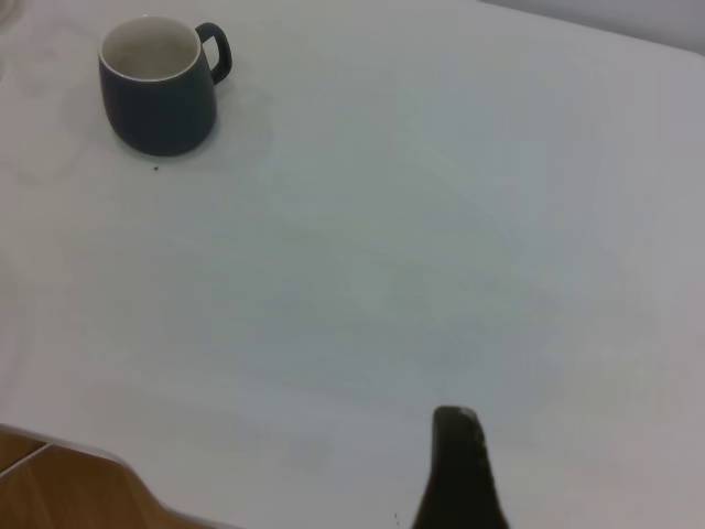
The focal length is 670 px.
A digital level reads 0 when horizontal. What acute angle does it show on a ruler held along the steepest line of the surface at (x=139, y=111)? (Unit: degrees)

89 degrees

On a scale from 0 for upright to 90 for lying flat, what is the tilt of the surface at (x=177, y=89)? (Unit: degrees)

5 degrees

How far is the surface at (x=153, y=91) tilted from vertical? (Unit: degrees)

4 degrees

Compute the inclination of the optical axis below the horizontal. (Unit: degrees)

58 degrees

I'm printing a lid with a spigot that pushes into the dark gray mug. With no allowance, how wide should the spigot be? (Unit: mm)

69 mm

